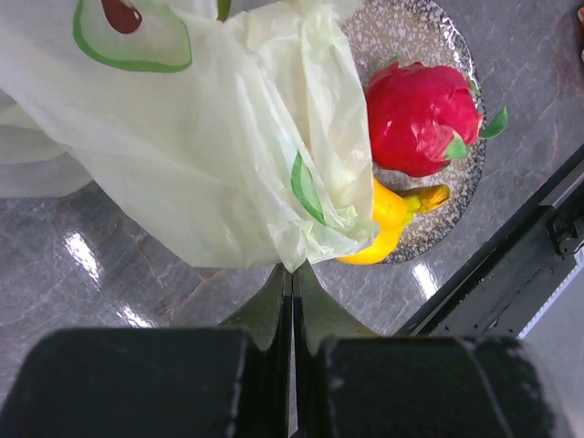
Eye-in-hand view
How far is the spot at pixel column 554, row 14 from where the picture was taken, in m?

approximately 0.476 m

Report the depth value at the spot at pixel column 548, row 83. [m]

approximately 0.483 m

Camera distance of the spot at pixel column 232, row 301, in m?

approximately 0.311 m

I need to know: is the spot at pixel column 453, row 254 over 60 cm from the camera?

no

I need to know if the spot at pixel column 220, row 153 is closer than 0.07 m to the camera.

no

